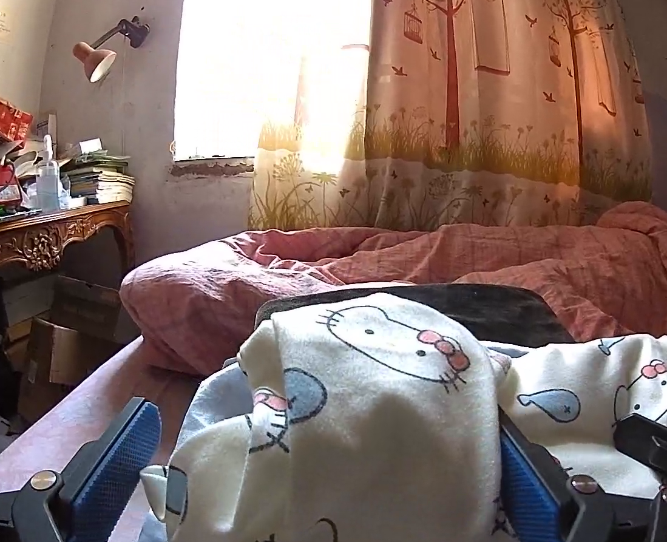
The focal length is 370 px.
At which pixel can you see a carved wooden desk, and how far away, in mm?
(8, 242), 586 mm

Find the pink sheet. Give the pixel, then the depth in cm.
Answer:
(69,412), 34.6 cm

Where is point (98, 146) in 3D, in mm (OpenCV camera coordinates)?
(-777, -434, 1018)

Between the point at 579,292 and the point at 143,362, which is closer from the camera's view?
the point at 143,362

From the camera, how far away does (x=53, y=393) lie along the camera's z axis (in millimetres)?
679

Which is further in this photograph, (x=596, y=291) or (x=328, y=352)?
(x=596, y=291)

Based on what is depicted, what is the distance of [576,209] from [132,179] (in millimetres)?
1533

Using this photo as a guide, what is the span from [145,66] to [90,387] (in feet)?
3.774

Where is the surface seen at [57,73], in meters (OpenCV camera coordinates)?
(-1.107, -0.845, 1.049)

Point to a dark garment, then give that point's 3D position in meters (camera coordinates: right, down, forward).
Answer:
(494, 309), at (0.113, 0.025, 0.243)

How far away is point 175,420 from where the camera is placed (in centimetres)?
37.1

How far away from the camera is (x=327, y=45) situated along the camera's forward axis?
96.0 cm

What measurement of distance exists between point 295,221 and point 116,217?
0.587 meters

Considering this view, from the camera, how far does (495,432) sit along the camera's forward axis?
0.296ft

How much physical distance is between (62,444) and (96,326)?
0.561 m

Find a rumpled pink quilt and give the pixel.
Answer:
[524,260]

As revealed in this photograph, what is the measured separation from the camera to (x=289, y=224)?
3.622 feet

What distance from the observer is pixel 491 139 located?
1.038 meters

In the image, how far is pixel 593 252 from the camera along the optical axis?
0.670 meters

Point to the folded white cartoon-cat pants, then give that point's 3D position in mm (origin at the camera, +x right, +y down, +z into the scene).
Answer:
[372,436], at (10, 40, 84)

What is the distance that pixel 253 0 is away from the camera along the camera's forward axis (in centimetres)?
100.6

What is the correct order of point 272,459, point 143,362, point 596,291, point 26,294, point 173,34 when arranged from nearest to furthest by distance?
point 272,459 < point 143,362 < point 596,291 < point 26,294 < point 173,34
